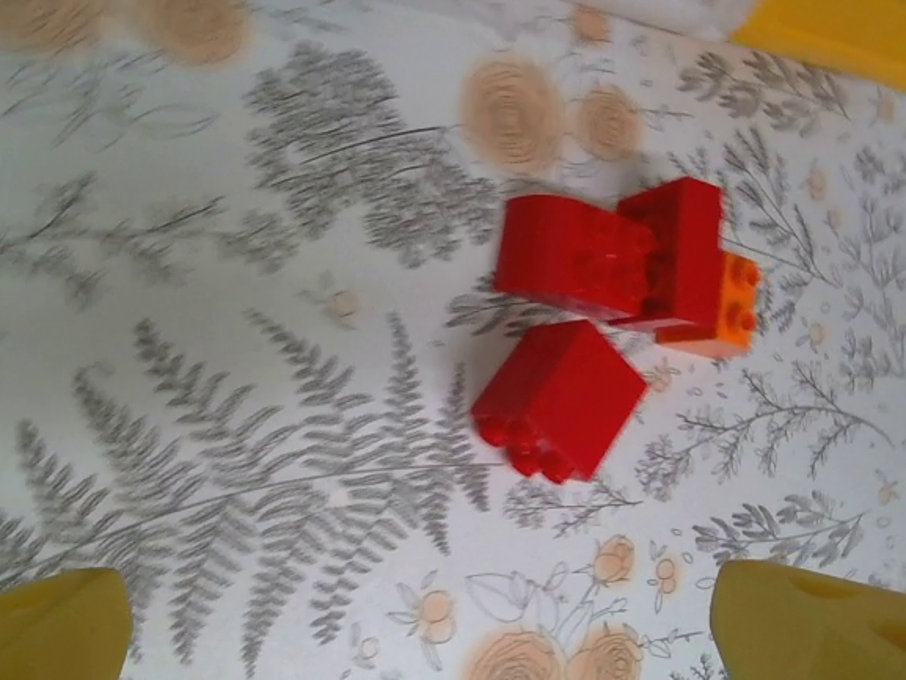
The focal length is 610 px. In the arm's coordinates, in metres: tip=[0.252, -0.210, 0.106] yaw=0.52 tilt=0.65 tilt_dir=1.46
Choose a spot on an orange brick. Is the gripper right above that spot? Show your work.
Orange brick: pixel (729, 340)
Going straight down, the gripper lands at: (290, 506)
Error right in the image ~ 0.145 m
Error up in the image ~ 0.050 m
Image right, in the arm's axes = (cos(yaw), sin(yaw)) = (cos(0.52), sin(0.52)) = (0.868, 0.497)
Image up, in the arm's axes = (-sin(yaw), cos(yaw)) = (-0.497, 0.868)
Move = error right * image right + error up * image up = 0.145 * (0.868, 0.497) + 0.050 * (-0.497, 0.868) = (0.101, 0.115) m
New position = tip + move = (0.252, -0.210) + (0.101, 0.115) = (0.353, -0.095) m
Distance to move = sqrt(0.101**2 + 0.115**2) = 0.153 m
Lined up (within 0.02 m)? 0.153 >= 0.02, so no
